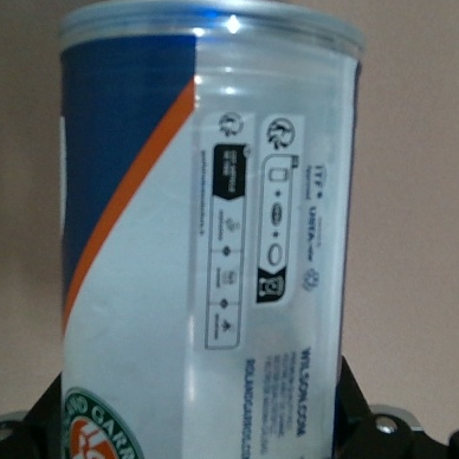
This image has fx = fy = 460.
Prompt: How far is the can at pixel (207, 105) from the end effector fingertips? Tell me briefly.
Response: My estimate: 0.108 m.

